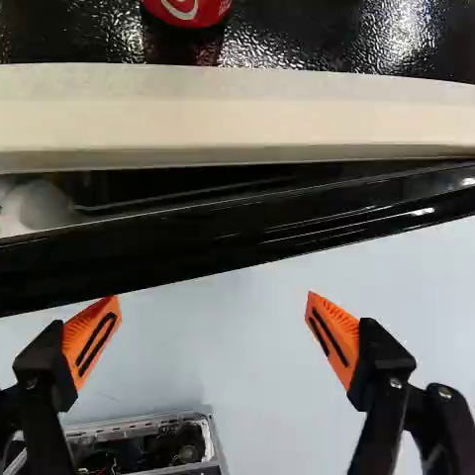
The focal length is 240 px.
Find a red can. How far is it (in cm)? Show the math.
Location: (191, 14)
Edge pixels: (152, 13), (225, 13)
Apparent size = 225 - 152 = 73 px
True size: about 4.4 cm
Distance from the camera = focal length * true size / apparent size = 240 * 4.4 / 73 = 14.5 cm
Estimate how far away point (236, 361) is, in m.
0.898
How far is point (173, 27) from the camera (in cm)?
14.4
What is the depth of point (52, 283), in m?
0.134
